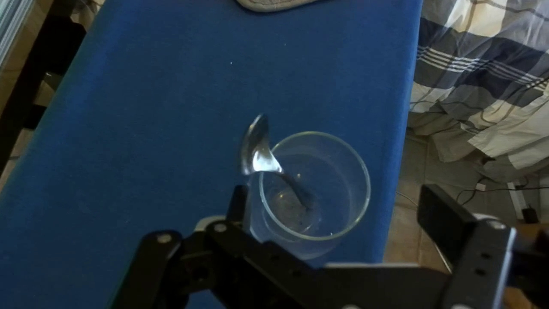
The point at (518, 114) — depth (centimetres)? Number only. 85.6
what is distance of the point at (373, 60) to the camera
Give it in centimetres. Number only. 35.6
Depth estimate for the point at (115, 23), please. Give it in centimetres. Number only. 31.1
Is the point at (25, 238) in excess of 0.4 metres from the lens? no
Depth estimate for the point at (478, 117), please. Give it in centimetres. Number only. 92.2
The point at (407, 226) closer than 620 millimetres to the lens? no
